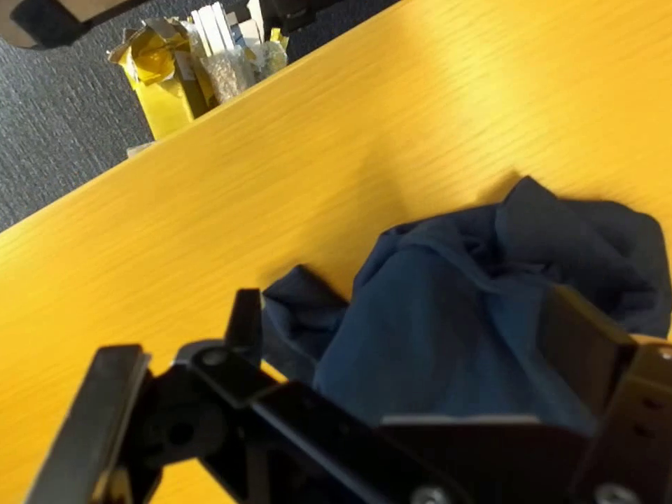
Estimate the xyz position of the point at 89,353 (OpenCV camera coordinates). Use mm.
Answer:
(-166, 68, 338)

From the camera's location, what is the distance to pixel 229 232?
0.312 meters

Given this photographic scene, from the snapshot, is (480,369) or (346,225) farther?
(346,225)

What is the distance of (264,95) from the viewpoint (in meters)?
0.288

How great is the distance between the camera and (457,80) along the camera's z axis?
285 millimetres

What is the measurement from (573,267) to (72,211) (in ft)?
0.975

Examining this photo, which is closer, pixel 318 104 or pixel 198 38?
pixel 318 104

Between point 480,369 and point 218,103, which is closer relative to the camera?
point 480,369

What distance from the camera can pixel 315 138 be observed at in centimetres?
29.5

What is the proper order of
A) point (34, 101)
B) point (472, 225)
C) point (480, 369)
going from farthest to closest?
point (34, 101) → point (472, 225) → point (480, 369)

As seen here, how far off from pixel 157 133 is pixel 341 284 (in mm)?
490

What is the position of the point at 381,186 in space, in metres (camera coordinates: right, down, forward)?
(0.027, -0.038, 0.302)

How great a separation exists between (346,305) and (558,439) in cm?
23.2

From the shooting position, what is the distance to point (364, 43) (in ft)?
0.918

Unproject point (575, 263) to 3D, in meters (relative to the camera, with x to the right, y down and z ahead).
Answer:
(0.133, 0.006, 0.292)

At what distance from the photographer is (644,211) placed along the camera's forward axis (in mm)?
304

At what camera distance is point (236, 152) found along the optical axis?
29.8cm

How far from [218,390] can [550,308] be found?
0.100 metres

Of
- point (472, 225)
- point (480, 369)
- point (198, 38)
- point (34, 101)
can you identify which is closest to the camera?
point (480, 369)

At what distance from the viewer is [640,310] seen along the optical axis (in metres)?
0.289

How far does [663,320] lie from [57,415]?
391mm

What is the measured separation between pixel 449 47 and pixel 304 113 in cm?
8.6

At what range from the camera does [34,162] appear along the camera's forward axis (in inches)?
42.96
